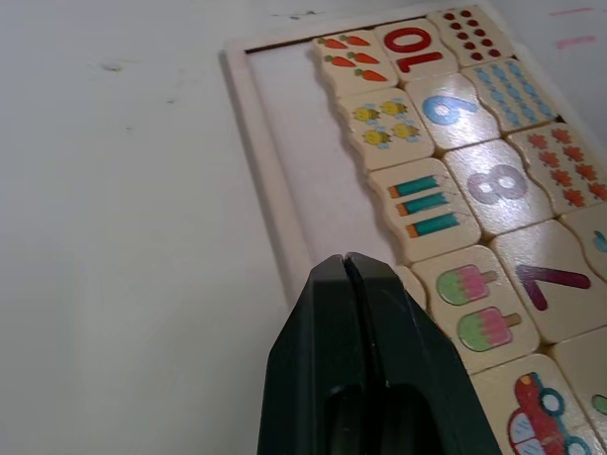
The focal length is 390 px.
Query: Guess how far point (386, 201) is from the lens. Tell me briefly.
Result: Close to 5.4 inches.
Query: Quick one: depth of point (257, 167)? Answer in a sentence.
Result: The camera is 5.8 inches from point (257, 167).
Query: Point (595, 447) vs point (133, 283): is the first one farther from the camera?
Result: Nope
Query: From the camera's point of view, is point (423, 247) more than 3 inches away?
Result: Yep
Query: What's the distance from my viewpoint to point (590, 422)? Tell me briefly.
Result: 4.1 inches.
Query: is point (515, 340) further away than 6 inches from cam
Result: Nope
